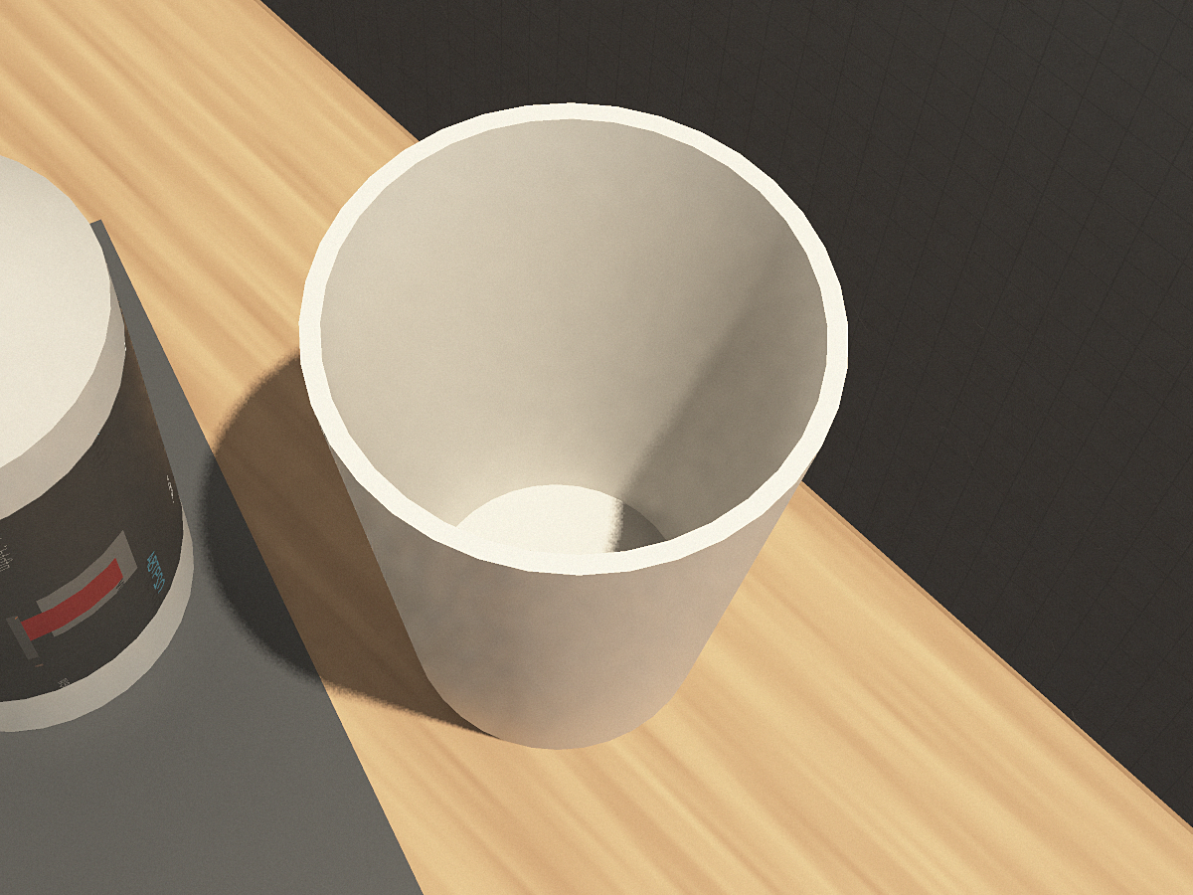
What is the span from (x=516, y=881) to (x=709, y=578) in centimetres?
9.2

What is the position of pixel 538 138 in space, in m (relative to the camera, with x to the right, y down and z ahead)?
(-0.009, -0.047, 0.308)

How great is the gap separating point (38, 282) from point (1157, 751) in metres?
0.523

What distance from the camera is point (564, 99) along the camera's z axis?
2.405ft

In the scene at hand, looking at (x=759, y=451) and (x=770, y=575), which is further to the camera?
(x=770, y=575)

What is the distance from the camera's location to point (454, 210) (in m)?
0.314

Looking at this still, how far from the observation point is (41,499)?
299 mm

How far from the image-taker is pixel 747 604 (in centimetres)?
38.2

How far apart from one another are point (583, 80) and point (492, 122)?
0.417m

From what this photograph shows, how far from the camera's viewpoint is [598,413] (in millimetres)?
367

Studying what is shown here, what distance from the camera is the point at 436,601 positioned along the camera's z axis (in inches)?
11.86

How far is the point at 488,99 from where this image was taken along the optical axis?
2.557ft

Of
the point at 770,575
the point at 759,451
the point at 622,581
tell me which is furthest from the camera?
the point at 770,575

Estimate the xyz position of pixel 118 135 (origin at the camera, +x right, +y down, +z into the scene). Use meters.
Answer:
(-0.101, -0.066, 0.426)

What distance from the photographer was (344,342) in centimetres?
30.2

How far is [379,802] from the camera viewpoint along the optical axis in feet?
1.181

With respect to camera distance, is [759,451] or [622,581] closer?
[622,581]

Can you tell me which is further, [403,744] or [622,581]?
[403,744]

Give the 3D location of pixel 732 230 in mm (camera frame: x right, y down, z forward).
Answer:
(21, -33, 311)

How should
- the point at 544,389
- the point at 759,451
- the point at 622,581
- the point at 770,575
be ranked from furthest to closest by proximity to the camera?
1. the point at 770,575
2. the point at 544,389
3. the point at 759,451
4. the point at 622,581

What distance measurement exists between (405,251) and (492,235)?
1.8 centimetres

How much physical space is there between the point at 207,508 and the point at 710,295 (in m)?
0.116

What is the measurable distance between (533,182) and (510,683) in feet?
0.265
